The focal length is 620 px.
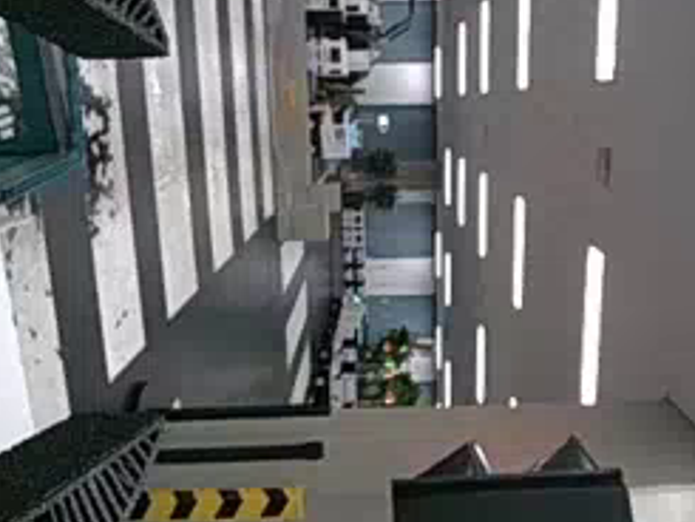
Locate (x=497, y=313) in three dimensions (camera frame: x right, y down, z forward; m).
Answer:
(1.924, 0.668, 7.761)

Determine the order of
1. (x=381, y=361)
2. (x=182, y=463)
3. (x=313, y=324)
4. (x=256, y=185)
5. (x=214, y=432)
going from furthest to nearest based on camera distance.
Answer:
(x=381, y=361) > (x=313, y=324) > (x=256, y=185) > (x=214, y=432) > (x=182, y=463)

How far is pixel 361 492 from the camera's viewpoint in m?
2.635

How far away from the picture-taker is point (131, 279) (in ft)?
9.545

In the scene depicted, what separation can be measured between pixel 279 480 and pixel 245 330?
2483mm

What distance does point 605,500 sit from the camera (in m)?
1.808

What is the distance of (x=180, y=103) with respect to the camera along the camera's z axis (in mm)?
3611

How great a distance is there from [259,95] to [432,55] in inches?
343.30

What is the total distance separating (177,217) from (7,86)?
309.1cm

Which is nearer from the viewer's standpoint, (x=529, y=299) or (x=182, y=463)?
(x=182, y=463)

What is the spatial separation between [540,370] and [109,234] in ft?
14.382

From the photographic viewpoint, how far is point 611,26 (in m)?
3.845

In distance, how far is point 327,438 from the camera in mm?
3089

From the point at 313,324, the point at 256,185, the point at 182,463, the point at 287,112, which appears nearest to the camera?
the point at 182,463

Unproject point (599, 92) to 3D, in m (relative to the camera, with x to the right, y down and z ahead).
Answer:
(1.771, -1.186, 4.135)

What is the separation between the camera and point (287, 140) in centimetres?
704.6

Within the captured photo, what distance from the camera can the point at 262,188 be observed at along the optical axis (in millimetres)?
5977

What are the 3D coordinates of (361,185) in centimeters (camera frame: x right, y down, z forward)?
(34.8, -174.0, 1414.8)

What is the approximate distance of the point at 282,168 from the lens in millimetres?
6932

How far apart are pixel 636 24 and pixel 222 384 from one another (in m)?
3.563

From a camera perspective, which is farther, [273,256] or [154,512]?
[273,256]

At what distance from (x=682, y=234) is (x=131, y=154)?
273.3 cm
